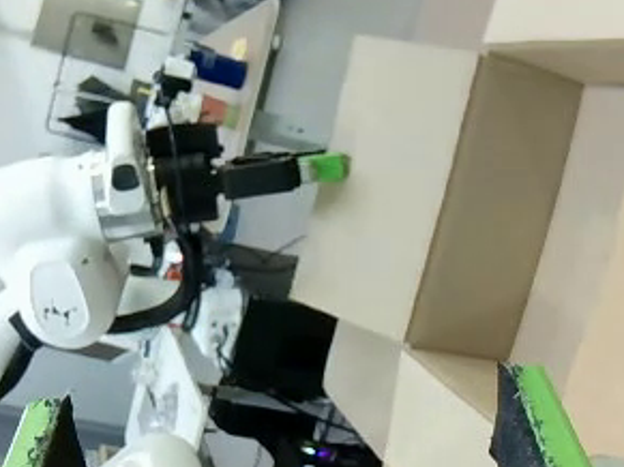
Query: From the camera's point of view, which is nearer: the spot at (95,159) or the spot at (459,384)?
Result: spot at (459,384)
Query: What is the direct line distance between the spot at (99,185) and the spot at (281,101) in m? Leave out the unit.
Result: 3.668
Query: How far does the camera sit from the spot at (281,101) in m? Leave out the unit.
Result: 4.262
